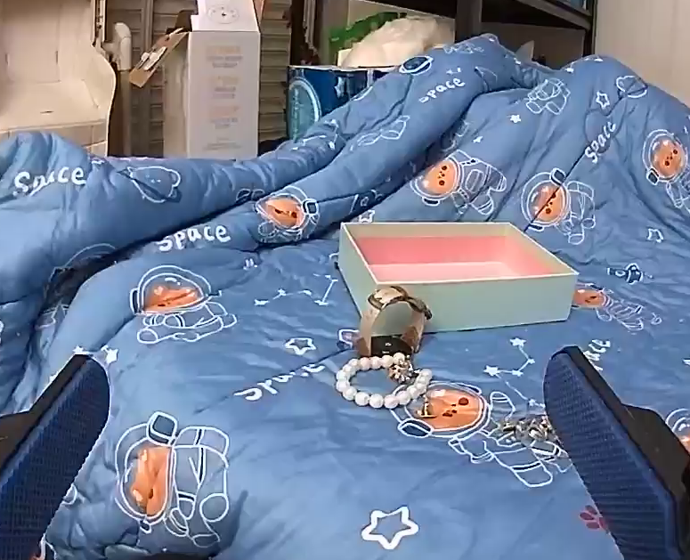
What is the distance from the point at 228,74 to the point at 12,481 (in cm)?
80.5

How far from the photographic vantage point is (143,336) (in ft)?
1.29

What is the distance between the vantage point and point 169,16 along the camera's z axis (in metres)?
1.56

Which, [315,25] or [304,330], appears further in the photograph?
[315,25]

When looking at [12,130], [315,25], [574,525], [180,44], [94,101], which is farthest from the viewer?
[315,25]

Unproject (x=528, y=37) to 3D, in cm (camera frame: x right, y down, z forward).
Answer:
(60.1, -76.0, 156.3)

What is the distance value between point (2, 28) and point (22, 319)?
1.19 metres

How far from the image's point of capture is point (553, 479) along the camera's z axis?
0.953 feet

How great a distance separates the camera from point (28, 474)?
0.249ft

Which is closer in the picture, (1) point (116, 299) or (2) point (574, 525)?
(2) point (574, 525)

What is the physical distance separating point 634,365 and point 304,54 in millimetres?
1080

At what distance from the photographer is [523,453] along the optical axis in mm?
314

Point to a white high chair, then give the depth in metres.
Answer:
(44, 27), 1.235 metres

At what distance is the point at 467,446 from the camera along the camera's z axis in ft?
1.05

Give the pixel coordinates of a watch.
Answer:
[398,316]

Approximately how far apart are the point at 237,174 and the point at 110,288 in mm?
216

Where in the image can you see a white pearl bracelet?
(383, 383)

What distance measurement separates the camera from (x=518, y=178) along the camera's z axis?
0.65m

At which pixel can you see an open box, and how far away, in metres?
[507, 298], 0.470 metres

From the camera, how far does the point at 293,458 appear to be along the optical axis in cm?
29.8

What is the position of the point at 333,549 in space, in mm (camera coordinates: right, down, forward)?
(-5, 136, 251)
